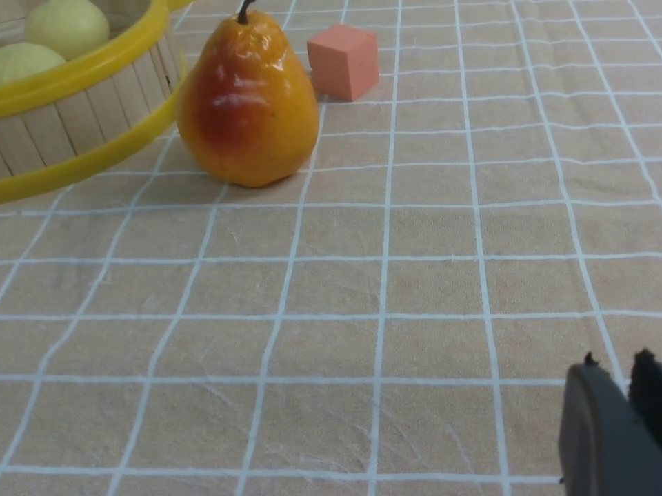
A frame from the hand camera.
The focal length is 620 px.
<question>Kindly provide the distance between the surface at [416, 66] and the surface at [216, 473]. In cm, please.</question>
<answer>Around 32.5 cm</answer>
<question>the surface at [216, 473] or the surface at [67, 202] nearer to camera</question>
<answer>The surface at [216, 473]</answer>
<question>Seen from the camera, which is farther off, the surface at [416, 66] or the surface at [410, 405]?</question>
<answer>The surface at [416, 66]</answer>
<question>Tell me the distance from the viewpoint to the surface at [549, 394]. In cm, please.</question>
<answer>Around 23.8 cm</answer>
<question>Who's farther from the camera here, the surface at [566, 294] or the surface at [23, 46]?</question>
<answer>The surface at [23, 46]</answer>
